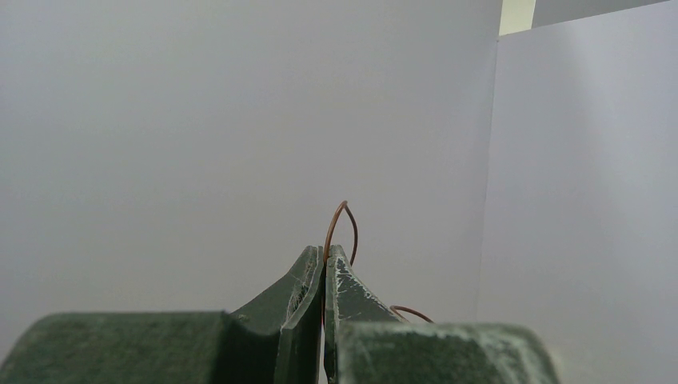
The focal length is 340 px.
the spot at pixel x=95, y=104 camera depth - 47.1 cm.
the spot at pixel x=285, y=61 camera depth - 57.4 cm.
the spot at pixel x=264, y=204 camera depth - 61.0 cm.
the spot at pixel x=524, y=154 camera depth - 78.6 cm.
